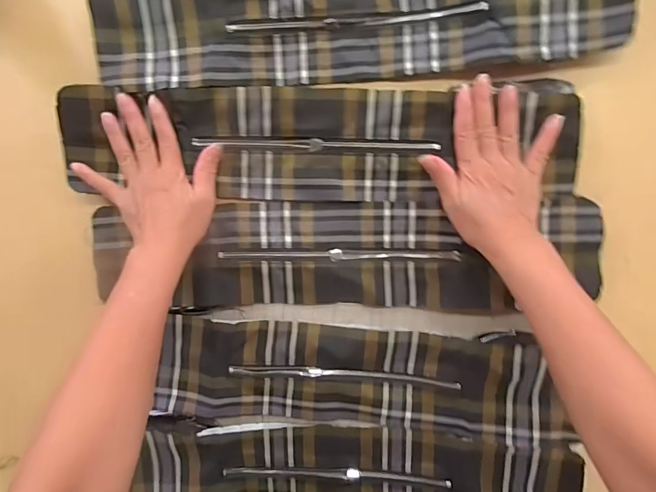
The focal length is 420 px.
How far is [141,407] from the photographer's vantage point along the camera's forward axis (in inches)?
14.04

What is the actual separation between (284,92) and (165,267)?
21.5 centimetres

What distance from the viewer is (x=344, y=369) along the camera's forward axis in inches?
19.04

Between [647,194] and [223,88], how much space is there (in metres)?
0.537

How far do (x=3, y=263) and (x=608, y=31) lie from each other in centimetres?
72.4

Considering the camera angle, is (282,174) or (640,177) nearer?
(282,174)

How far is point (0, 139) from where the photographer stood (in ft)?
1.617

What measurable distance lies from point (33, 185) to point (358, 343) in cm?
45.0

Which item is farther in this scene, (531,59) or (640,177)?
(640,177)

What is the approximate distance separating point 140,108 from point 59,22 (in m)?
0.150

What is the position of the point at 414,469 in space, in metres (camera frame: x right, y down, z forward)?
(0.100, 0.260, 0.487)

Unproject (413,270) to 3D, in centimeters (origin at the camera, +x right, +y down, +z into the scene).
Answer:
(9.5, 2.7, 46.6)

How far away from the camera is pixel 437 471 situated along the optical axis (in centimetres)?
47.9

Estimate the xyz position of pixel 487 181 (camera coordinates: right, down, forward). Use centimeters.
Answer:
(15.4, -6.2, 40.4)

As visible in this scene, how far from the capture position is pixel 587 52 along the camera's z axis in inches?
16.44

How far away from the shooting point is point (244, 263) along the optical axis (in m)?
0.471

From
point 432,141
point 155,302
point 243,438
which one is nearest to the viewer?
point 155,302

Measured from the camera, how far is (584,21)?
0.411 meters

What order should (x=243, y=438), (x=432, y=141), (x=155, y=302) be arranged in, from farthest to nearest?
(x=243, y=438) > (x=432, y=141) > (x=155, y=302)

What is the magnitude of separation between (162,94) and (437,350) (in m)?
0.406

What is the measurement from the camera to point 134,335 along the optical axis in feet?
1.177

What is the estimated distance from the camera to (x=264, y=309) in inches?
19.10

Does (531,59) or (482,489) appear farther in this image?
(482,489)
